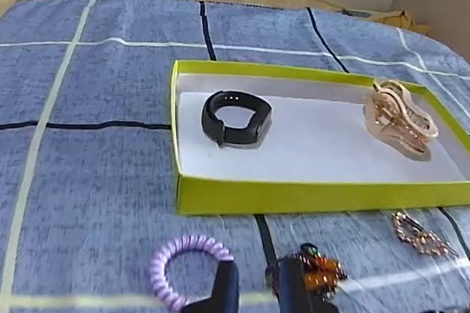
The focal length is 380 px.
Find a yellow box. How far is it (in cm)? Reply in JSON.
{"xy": [315, 140], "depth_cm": 32.5}
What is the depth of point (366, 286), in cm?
22.7
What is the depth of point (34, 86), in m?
0.31
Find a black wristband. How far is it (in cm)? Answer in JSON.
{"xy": [216, 129], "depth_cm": 29.0}
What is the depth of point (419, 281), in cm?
23.8
